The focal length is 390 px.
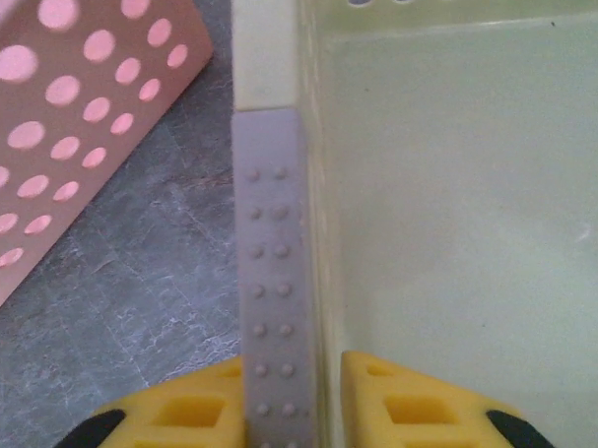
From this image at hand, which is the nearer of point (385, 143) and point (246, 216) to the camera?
point (246, 216)

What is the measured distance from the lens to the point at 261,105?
2.41 inches

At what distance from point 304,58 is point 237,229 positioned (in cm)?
3.5

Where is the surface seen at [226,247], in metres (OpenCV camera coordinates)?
(-0.028, 0.009, 0.146)

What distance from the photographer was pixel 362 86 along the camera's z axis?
0.479 feet

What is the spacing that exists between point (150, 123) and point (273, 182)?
10.5 cm

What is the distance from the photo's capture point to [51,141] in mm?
108

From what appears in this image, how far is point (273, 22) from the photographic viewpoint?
6.2 centimetres

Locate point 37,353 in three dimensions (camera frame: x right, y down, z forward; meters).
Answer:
(-0.102, 0.051, 0.150)

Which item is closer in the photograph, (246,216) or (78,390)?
(246,216)

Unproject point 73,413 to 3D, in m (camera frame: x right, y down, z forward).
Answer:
(-0.087, 0.073, 0.148)

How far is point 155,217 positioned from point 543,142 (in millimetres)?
148

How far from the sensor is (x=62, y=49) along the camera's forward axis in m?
0.089

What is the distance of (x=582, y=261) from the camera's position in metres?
0.137

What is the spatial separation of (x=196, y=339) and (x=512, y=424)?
0.371ft

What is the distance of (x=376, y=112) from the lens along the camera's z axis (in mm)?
145

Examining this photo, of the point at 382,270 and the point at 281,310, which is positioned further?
the point at 382,270

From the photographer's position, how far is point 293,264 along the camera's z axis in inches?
2.40

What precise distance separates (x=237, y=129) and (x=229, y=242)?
0.089 m

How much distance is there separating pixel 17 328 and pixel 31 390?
0.081ft

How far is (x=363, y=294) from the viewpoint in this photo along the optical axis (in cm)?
14.1
